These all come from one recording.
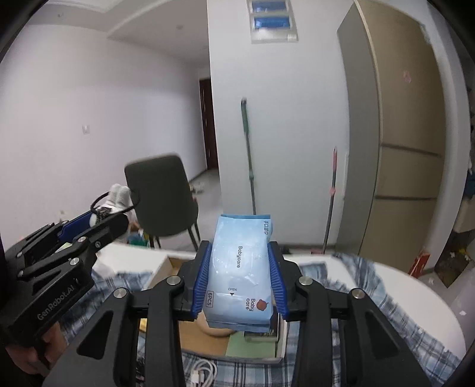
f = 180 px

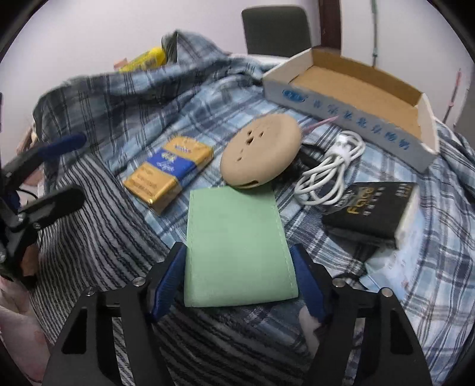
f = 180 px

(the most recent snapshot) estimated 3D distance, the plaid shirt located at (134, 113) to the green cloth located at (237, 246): 0.30 m.
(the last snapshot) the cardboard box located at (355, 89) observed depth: 0.22 m.
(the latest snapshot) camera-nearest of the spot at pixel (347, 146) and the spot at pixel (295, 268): The spot at pixel (295, 268).
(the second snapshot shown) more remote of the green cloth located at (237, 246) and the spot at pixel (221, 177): The spot at pixel (221, 177).
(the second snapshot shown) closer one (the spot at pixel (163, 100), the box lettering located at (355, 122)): The box lettering located at (355, 122).
